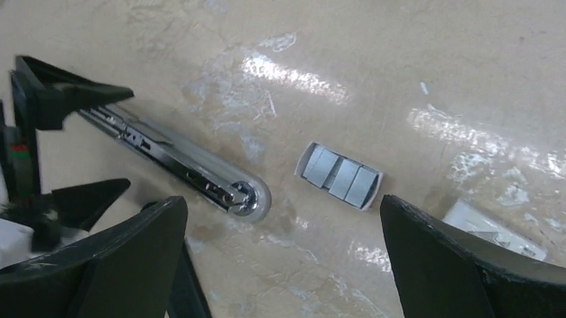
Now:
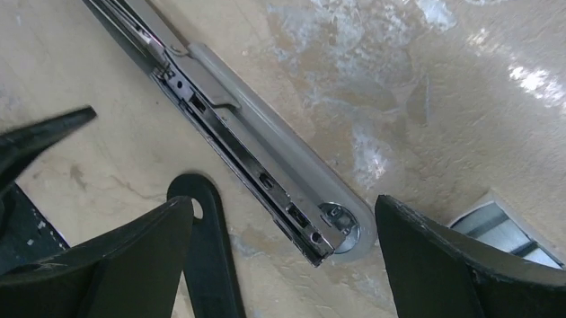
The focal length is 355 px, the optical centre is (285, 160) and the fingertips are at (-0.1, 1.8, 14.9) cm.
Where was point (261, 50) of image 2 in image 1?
[181, 109]
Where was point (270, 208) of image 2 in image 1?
[197, 192]
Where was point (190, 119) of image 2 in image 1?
[143, 156]
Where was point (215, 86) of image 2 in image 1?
[156, 134]
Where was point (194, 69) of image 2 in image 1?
[142, 127]
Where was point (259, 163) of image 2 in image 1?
[187, 167]
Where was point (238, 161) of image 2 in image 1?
[174, 171]
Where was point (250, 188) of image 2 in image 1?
[183, 184]
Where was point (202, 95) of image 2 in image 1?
[148, 138]
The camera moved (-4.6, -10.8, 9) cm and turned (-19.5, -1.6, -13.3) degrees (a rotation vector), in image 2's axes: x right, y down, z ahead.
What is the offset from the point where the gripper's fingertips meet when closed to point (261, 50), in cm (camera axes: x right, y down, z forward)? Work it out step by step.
Match in image 1: (181, 109)
Lens distortion: small
Without the rotation = (181, 109) rotated by (19.5, 1.6, 13.3) degrees = (210, -50)
Disparity in y = -50 - 50 = -100 px
Pixels from centre = -50 - 160 = -210 px
Depth = (focal length * move down - pixels from centre * move ahead) / disparity = (355 * (-10.8) - (-210) * 9) / (-100) = (-3834 - (-1890)) / (-100) = -1944 / (-100) = 19.4 cm
Right of the camera = (x - centre x) * depth / focal length = (261 - 285) * 19.4 / 355 = -1.3 cm
Down from the camera = (y - centre y) * depth / focal length = (50 - 160) * 19.4 / 355 = -6.0 cm
From the fingertips = (right, down, depth) - fingertips = (-1.3, -6.0, 19.4) - (-0.1, 1.8, 14.9) = (-1.2, -7.8, 4.5) cm
Between the fingers? no
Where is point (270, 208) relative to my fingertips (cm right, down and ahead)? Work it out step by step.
Match in image 1: (197, 192)
Lens distortion: small
Without the rotation = (197, 192) rotated by (19.5, 1.6, 13.3) degrees = (214, 49)
Disparity in y = 49 - 208 = -159 px
Pixels from centre = 49 - 160 = -111 px
Depth = (focal length * move down - pixels from centre * move ahead) / disparity = (355 * (-10.8) - (-111) * 9) / (-159) = (-3834 - (-999)) / (-159) = -2835 / (-159) = 17.8 cm
Right of the camera = (x - centre x) * depth / focal length = (270 - 285) * 17.8 / 355 = -0.8 cm
Down from the camera = (y - centre y) * depth / focal length = (208 - 160) * 17.8 / 355 = 2.4 cm
From the fingertips = (right, down, depth) - fingertips = (-0.8, 2.4, 17.8) - (-0.1, 1.8, 14.9) = (-0.7, 0.6, 2.9) cm
Between the fingers? no
